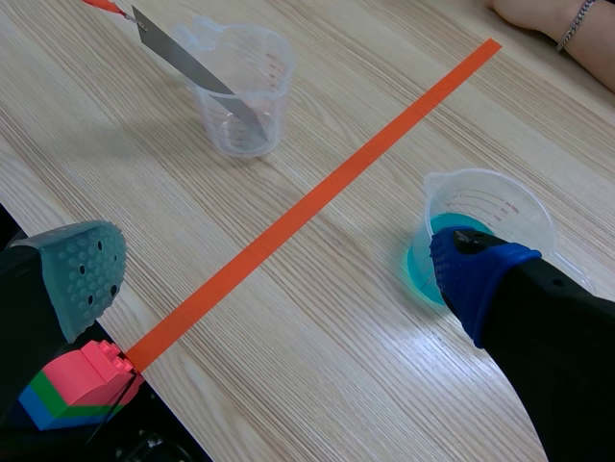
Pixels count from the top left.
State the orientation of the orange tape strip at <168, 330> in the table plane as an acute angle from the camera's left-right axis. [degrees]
46
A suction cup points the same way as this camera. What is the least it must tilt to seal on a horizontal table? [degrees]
24
